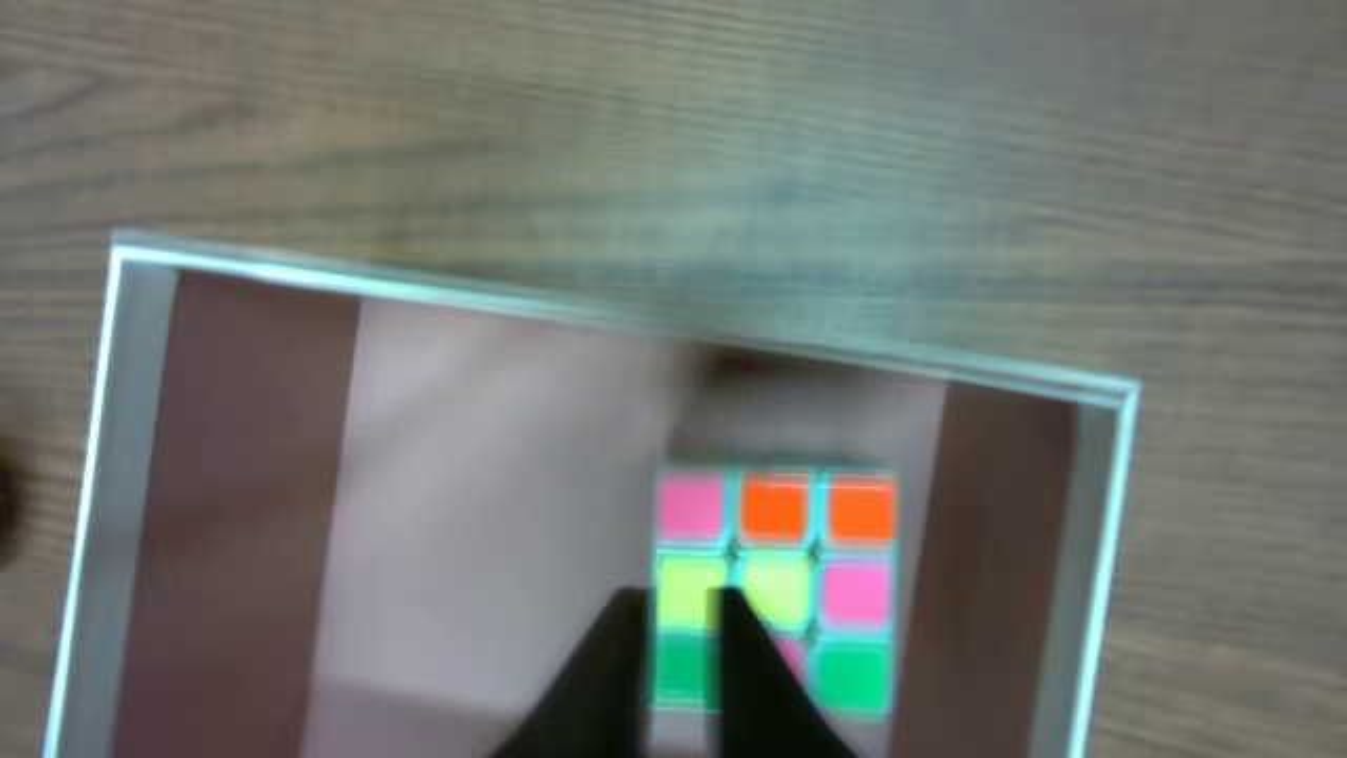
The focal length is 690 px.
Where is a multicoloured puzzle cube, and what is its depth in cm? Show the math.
Location: (783, 533)
Edge pixels: (654, 584), (894, 594)
Apparent span = √((894 − 654)² + (594 − 584)²) = 240 px
True span ≈ 5.4 cm
Depth = focal length × true span / apparent span = 690 × 5.4 / 240 = 15.5 cm
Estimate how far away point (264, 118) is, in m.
0.222
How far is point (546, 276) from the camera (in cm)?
21.7
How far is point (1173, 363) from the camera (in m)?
0.206
